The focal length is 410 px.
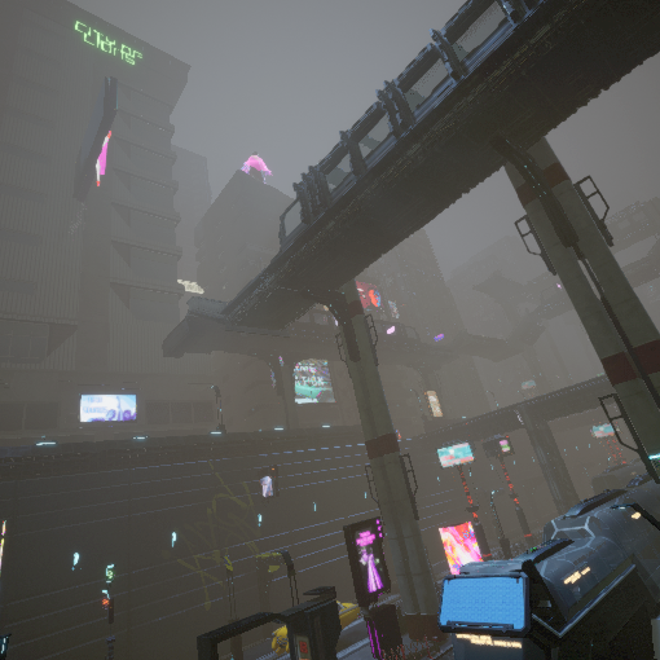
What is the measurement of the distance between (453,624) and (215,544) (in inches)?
911

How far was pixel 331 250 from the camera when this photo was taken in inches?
935

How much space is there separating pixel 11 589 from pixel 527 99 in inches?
1352

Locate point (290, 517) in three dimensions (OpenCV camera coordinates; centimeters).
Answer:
(-319, 1501, 3434)

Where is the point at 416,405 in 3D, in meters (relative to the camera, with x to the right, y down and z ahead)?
(15.22, 13.16, 74.05)

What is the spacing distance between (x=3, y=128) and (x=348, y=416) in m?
55.4

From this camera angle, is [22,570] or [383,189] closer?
[383,189]

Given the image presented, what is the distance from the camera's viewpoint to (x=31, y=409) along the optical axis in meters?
38.8

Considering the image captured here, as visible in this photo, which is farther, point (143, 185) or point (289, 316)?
point (143, 185)

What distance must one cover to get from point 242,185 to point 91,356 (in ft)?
112

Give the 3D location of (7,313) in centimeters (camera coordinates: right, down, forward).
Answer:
(-3153, -170, 4040)

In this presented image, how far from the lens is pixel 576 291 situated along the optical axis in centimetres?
1781

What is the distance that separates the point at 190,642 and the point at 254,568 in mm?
5597

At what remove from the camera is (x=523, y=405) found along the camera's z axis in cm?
3999

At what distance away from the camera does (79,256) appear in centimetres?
4724

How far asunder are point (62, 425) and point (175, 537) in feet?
64.0

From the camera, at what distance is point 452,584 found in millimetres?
11839

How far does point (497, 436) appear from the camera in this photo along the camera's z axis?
35.3 m

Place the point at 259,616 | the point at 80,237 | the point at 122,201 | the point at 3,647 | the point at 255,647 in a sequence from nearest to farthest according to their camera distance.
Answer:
the point at 3,647 → the point at 259,616 → the point at 255,647 → the point at 80,237 → the point at 122,201

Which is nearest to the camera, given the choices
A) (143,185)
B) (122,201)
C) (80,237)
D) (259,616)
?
(259,616)

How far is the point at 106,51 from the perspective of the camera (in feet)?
205

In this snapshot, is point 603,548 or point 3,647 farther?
point 603,548

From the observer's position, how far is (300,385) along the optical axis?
54.1 meters
